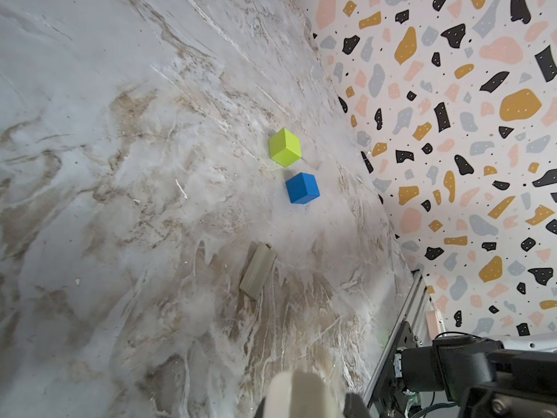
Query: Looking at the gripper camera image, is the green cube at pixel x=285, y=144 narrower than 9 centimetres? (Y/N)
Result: Y
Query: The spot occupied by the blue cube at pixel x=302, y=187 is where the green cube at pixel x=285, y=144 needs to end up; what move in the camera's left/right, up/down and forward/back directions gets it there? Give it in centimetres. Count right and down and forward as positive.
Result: [2.2, 5.0, 0.9]
